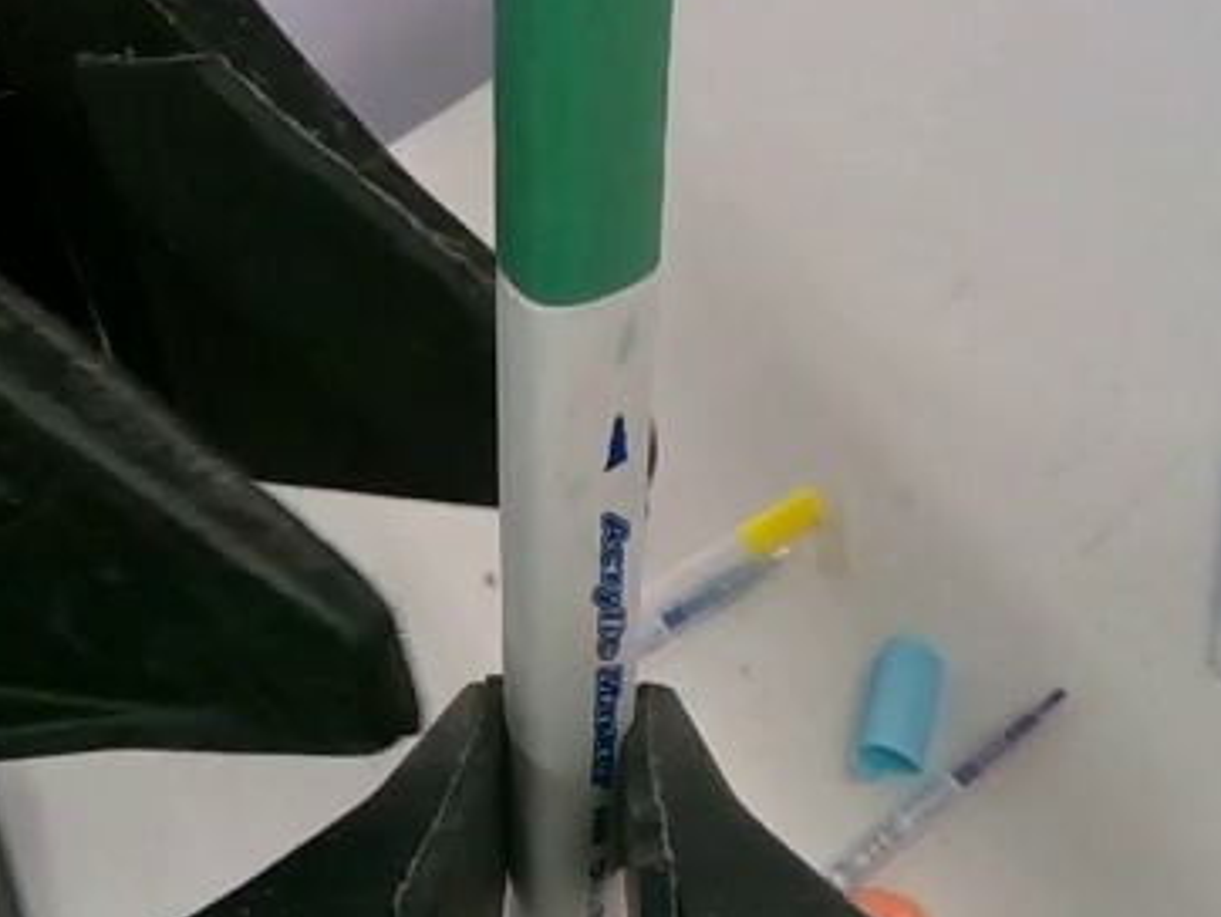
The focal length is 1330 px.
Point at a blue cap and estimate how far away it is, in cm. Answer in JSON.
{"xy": [902, 706], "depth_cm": 40.5}
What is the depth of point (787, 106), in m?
0.572
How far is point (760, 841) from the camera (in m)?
0.099
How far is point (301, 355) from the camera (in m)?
0.154
